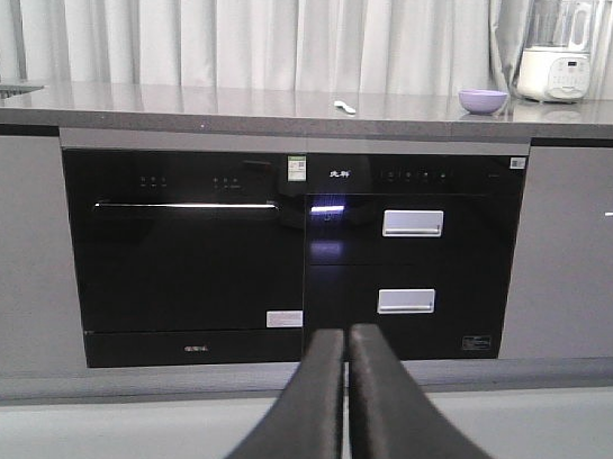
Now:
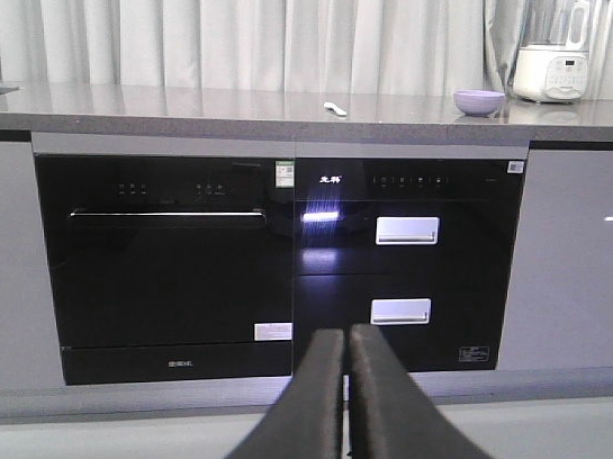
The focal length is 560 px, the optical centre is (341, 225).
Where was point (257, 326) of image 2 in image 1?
[269, 314]
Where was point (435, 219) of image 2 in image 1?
[440, 213]
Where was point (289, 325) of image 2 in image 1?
[300, 313]
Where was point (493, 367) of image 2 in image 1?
[495, 356]
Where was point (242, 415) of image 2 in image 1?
[255, 399]
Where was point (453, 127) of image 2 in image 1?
[457, 125]
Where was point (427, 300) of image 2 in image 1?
[432, 291]
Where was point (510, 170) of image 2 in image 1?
[512, 166]
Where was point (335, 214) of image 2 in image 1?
[343, 207]
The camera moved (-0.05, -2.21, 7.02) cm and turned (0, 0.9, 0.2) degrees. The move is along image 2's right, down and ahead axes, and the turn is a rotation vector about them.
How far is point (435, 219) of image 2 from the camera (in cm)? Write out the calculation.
Same point in image 1: (440, 213)
Lens distortion: small
Without the rotation = (440, 213) rotated by (0, -0.9, -0.2) degrees = (431, 213)
Parallax in y = 213 − 219 = -6 px, too small to triangulate
Estimated depth ≈ 140.1 cm
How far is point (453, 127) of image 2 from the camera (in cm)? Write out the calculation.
Same point in image 1: (457, 125)
Lens distortion: small
Without the rotation = (457, 125) rotated by (0, -0.9, -0.2) degrees = (448, 125)
Parallax in x = 448 − 453 = -5 px, too small to triangulate
Estimated depth ≈ 132.1 cm
